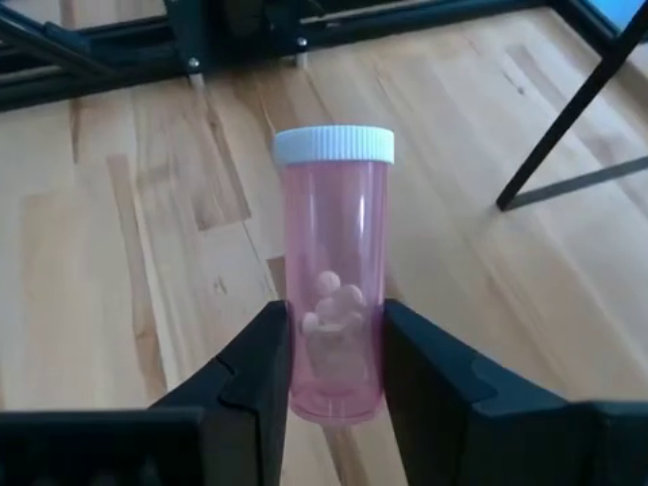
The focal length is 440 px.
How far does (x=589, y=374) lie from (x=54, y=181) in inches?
16.94

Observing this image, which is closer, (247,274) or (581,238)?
(247,274)

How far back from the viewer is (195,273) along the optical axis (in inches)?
12.54

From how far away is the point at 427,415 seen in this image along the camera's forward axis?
7.3 centimetres

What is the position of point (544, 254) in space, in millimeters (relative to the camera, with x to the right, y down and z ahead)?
(172, 9, 353)

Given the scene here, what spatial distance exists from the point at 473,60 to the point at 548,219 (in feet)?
0.65

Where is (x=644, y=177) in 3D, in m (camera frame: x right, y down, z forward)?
(0.282, -0.058, 0.402)

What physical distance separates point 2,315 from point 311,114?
0.30 m

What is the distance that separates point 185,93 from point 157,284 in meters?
0.20

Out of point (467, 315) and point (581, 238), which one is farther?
point (581, 238)

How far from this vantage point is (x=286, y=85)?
42.5cm

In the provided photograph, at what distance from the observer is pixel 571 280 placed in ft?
1.13

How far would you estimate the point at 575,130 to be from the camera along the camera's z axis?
42.4 centimetres

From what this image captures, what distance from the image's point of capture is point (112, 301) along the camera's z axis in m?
0.30

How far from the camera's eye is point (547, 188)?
38.5 centimetres

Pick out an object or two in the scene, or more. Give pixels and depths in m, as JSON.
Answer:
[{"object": "pink medicine bottle", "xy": [335, 270], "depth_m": 0.097}]

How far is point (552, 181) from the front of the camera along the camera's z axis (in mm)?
391

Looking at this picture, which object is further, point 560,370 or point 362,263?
point 560,370
